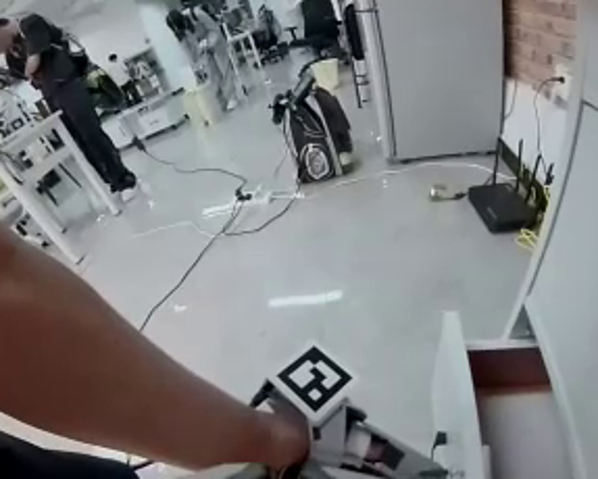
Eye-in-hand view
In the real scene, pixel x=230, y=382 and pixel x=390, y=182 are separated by 109 centimetres, point to point.
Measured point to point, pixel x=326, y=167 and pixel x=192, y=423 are 142 centimetres apart.
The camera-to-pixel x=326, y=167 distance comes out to 151 centimetres.
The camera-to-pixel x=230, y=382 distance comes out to 84 centimetres.
